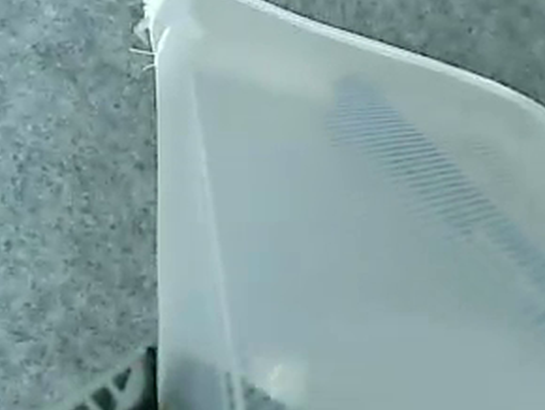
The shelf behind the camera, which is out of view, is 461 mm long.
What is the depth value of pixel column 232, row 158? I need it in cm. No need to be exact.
About 25 cm.

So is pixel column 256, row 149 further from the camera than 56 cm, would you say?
No.

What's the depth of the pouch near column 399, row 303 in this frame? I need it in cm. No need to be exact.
About 25 cm.

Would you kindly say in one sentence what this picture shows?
It shows a close-up of a translucent, whitish pouch-like item with a striped band, against a speckled grey surface.

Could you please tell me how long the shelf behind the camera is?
461 mm

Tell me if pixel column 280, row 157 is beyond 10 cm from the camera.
Yes.

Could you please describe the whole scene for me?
A translucent, whitish sheet-like item, which looks like a plastic pouch or bag, fills much of the view, with a band of fine bluish stripes showing on it. It lies against a speckled grey surface, and there are some frayed white strands at its upper left corner. A dark object with a pale pattern is partly visible at the bottom left edge.

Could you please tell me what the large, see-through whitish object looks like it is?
A plastic pouch or bag

